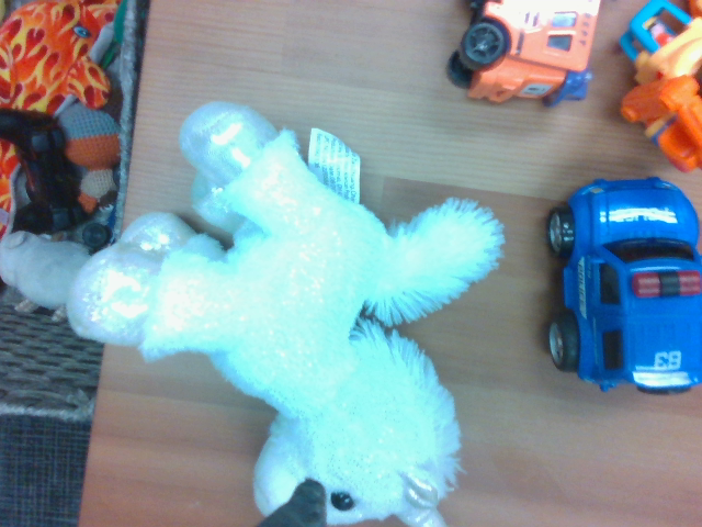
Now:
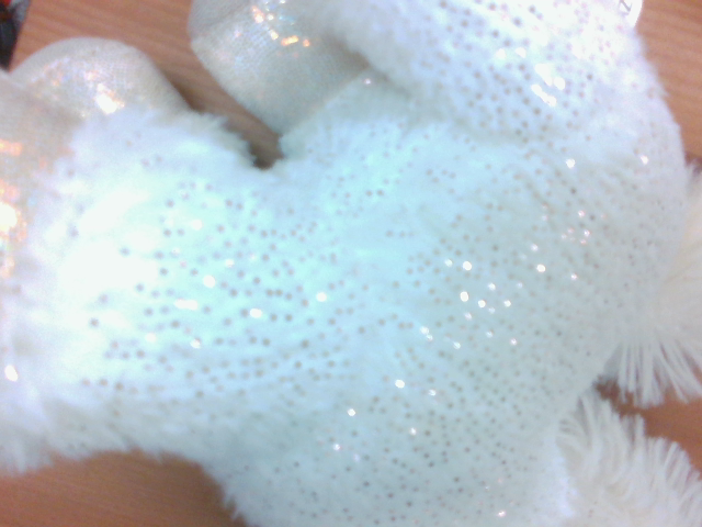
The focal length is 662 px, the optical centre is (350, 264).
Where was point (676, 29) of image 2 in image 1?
[397, 160]
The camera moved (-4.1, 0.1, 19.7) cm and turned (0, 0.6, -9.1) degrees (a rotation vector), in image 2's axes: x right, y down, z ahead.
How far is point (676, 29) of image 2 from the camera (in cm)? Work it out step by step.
Same point in image 1: (397, 160)
Lens distortion: small
Corrected for the turn = (397, 160) rotated by (0, -0.6, 9.1) degrees = (406, 168)
Disparity in x = 406 - 676 = -270 px
Pixels from centre = 406 - 350 = 56 px
Depth = (focal length * move right - pixels from centre * move ahead) / disparity = (662 * (-4.1) - 56 * 19.7) / (-270) = (-2714.2 - 1103.2) / (-270) = -3817.4 / (-270) = 14.1 cm
